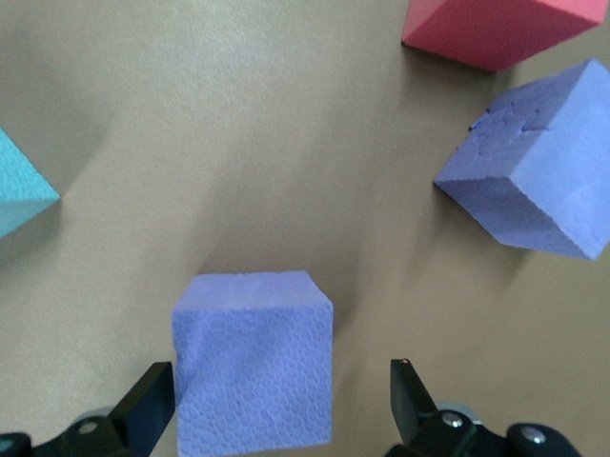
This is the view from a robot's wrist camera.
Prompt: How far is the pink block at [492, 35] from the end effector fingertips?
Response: 17.4 centimetres

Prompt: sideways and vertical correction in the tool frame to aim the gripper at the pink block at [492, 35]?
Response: 9.4 centimetres to the right / 14.6 centimetres up

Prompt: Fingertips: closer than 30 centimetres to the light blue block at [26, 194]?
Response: yes

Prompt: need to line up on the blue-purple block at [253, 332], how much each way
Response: 0.9 centimetres to the left / 2.6 centimetres up

